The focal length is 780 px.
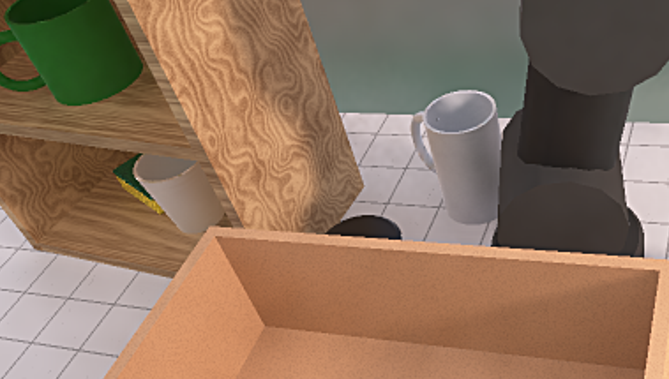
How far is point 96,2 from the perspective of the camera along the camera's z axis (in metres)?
0.731

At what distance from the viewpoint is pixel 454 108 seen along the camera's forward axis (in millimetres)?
756

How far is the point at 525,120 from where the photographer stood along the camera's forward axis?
1.909 ft

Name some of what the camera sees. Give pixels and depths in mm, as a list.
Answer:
- cup (180,191): 813 mm

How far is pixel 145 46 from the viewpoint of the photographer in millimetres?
596

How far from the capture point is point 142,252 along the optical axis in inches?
33.76

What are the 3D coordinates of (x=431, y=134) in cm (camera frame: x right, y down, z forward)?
(9.0, -5.0, 71.5)

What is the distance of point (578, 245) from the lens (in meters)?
0.595

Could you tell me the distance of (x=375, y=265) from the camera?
612mm

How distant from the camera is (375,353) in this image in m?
0.670

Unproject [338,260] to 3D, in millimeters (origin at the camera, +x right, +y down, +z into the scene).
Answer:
(4, 56, 625)
